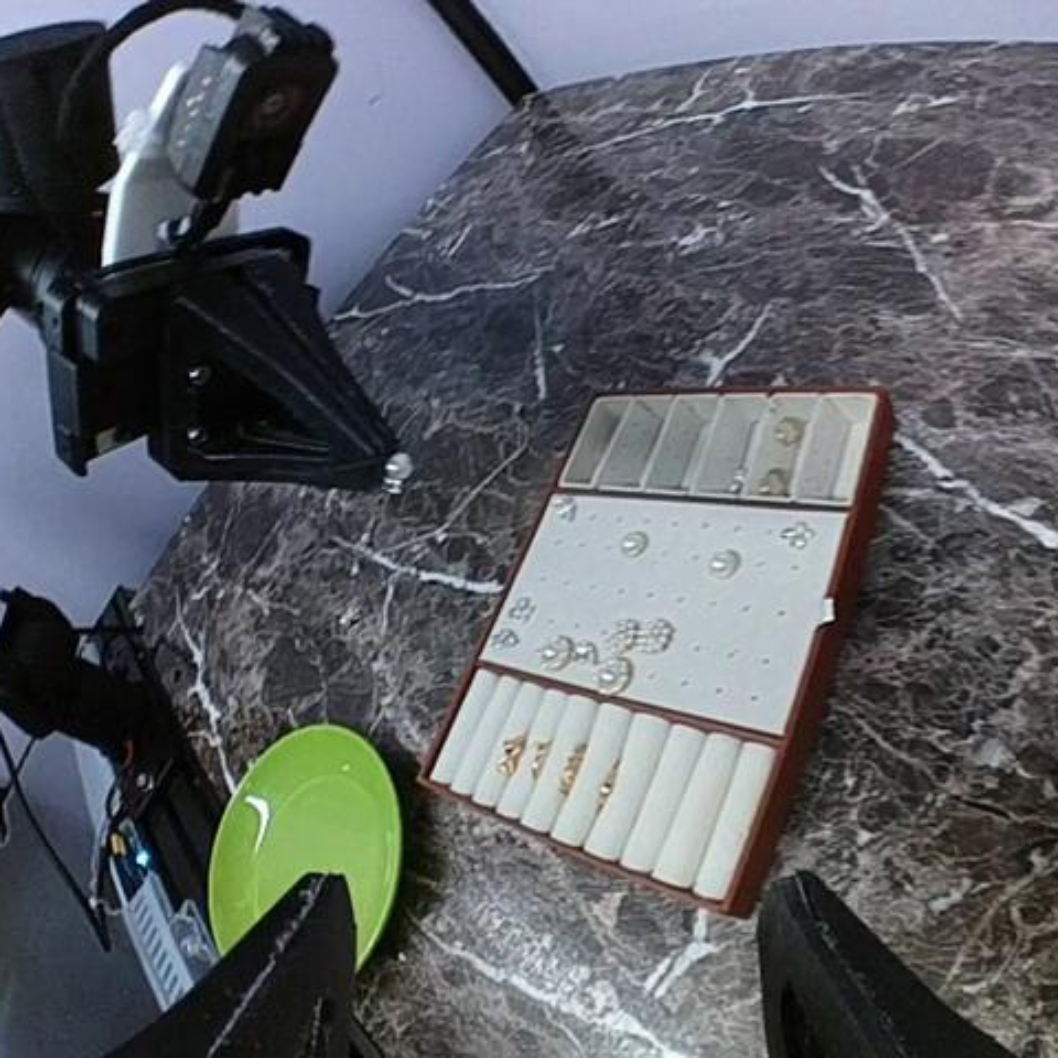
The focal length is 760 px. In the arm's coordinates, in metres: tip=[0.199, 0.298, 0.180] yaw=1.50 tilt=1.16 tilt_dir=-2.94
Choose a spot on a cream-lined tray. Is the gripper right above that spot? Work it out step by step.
Cream-lined tray: at (635, 715)
Going straight down, the gripper lands at: (831, 955)
Offset right in the picture ~ -0.058 m
Offset up in the picture ~ 0.097 m
Picture right, in the arm's axes = (cos(yaw), sin(yaw)) = (cos(1.50), sin(1.50)) = (0.071, 0.997)
Picture up, in the arm's axes = (-sin(yaw), cos(yaw)) = (-0.997, 0.071)
Move = offset right * picture right + offset up * picture up = -0.058 * (0.071, 0.997) + 0.097 * (-0.997, 0.071) = (-0.101, -0.051) m
Target = tip + move = (0.199, 0.298) + (-0.101, -0.051) = (0.098, 0.247) m
Length of the move = sqrt((-0.101)**2 + (-0.051)**2) = 0.113 m
Lined up (within 0.02 m)? 0.113 >= 0.02, so no
